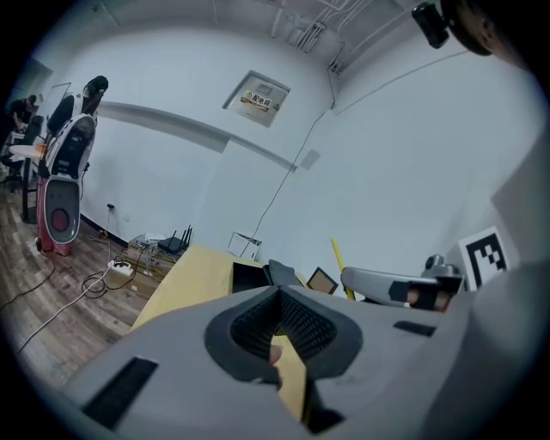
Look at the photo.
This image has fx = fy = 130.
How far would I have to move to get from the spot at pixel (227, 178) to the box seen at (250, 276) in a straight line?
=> 884mm
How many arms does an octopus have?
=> Eight
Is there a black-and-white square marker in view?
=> Yes, on the right side.
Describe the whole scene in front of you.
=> You are looking through a wide-angle lens into a room with pale walls, a wood-look floor and exposed pipes on the ceiling. A grey gripper with black ridged jaws fills the foreground, with a yellowish surface behind it. On the left are a tall white, black and red machine, some cables and a person in dark clothing in the background.
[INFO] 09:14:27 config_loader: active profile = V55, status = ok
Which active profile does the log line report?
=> V55
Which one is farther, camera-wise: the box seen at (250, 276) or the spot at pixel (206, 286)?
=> the box seen at (250, 276)
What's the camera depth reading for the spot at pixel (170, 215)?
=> 1039mm
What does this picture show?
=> It shows a fisheye view over a grey and black gripper in a pale-walled room with a yellowish work surface and equipment nearby.
